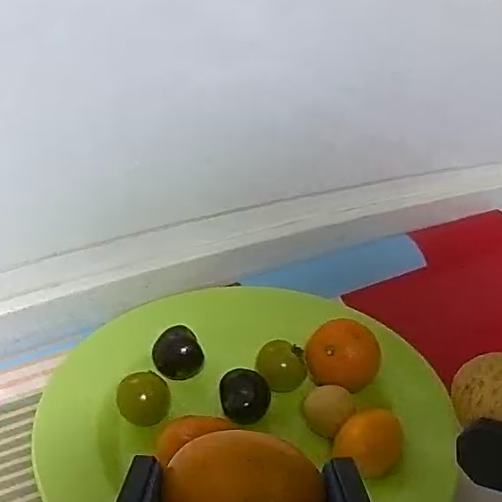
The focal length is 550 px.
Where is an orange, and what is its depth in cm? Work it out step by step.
Position in the image: (344, 352)
Edges: (306, 345), (380, 361)
Apparent span = √((380 - 306)² + (361 - 345)²) = 76 px
Real span ≈ 4.1 cm
Depth = focal length · real span / apparent span = 550 · 4.1 / 76 = 29.7 cm
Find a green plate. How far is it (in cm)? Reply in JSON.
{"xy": [82, 445], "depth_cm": 25.9}
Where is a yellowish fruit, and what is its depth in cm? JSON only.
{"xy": [497, 385], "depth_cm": 12.4}
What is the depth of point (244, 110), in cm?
31.8
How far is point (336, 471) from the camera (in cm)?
11.2
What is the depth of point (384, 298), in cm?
38.2
